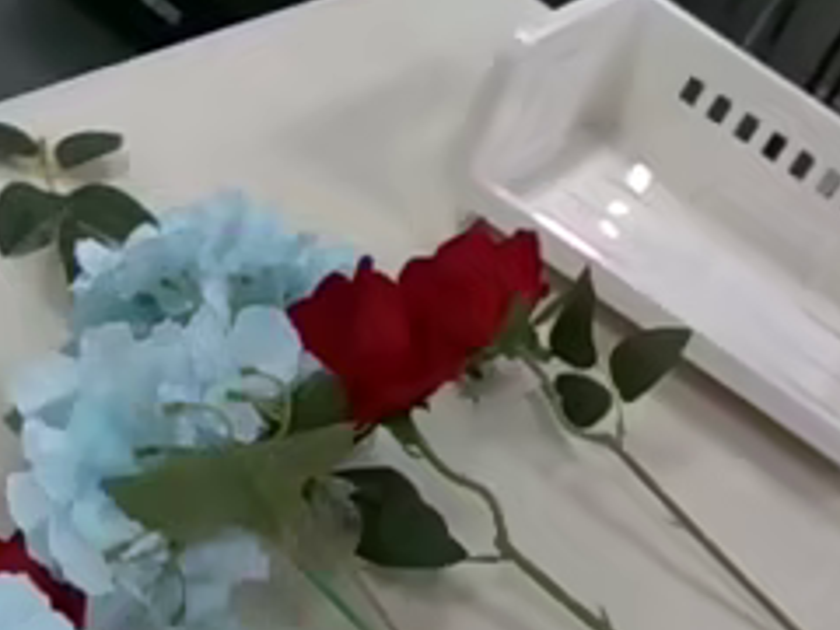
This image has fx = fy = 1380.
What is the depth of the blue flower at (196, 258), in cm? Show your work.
Actual size ≈ 10.6 cm
Endpoints: (79, 277), (317, 240)
Apparent size = √((317 − 79)² + (277 − 240)²) = 241 px
Distance from the camera = focal length × actual size / apparent size = 1380 × 10.6 / 241 = 60.7 cm
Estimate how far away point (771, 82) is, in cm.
100.8
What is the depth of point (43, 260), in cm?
67.9
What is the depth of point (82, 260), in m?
0.622
